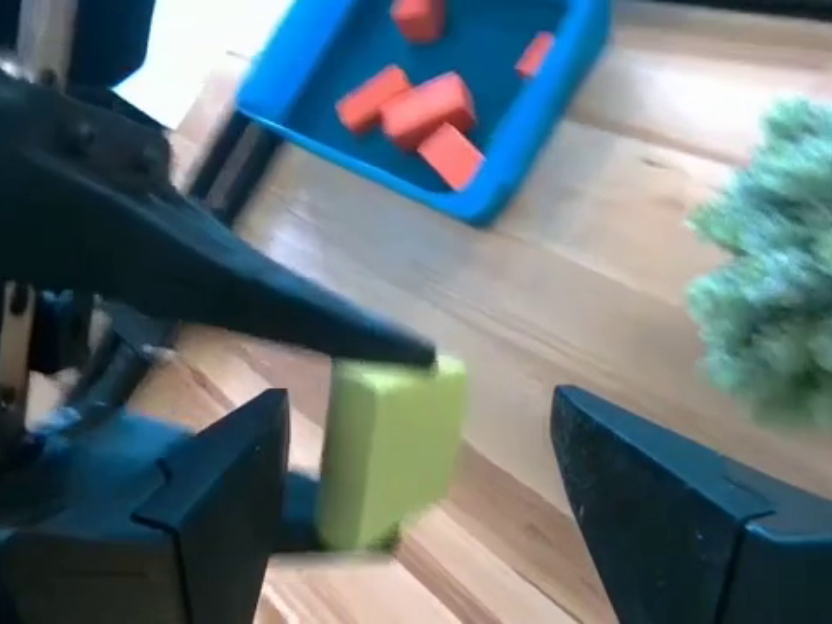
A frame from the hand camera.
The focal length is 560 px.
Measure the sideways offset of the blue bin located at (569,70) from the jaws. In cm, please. 11.6 right
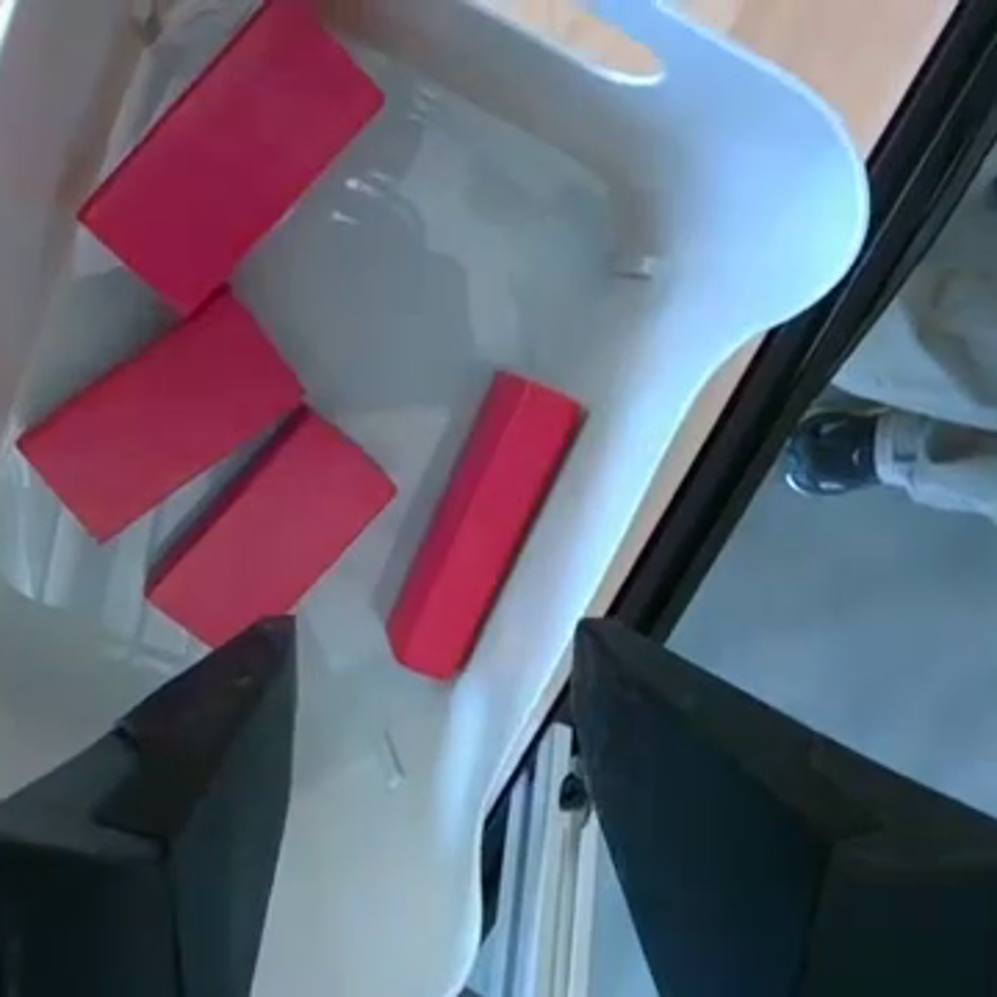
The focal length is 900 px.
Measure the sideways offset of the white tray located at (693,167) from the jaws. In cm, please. 5.5 right
